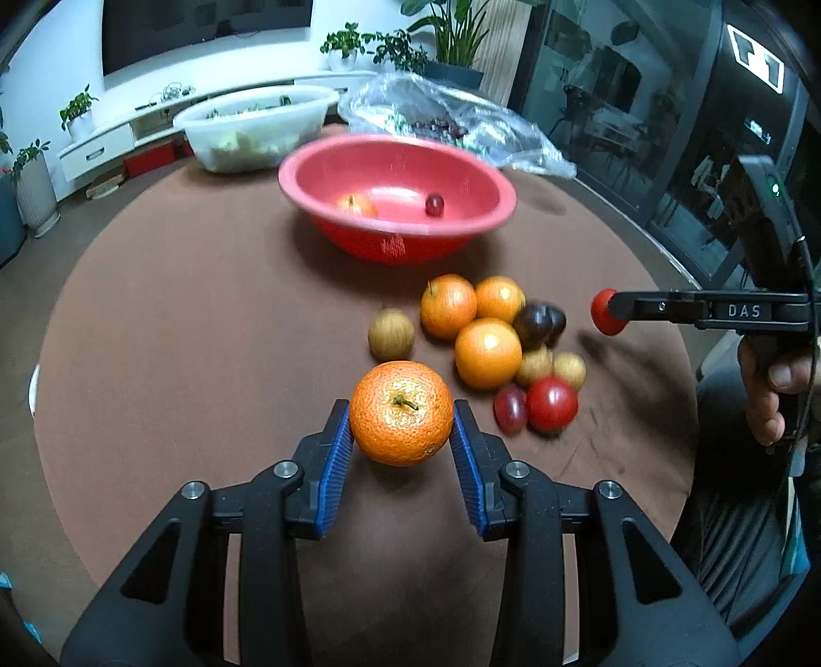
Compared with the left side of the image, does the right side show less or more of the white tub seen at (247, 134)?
Less
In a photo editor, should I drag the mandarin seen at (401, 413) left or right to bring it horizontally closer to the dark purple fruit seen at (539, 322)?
Right
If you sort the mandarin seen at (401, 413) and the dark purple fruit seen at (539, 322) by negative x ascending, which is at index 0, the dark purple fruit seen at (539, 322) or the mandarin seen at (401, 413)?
The dark purple fruit
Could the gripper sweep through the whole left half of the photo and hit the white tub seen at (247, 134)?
Yes
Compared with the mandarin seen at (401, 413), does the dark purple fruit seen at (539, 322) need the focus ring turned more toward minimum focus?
No
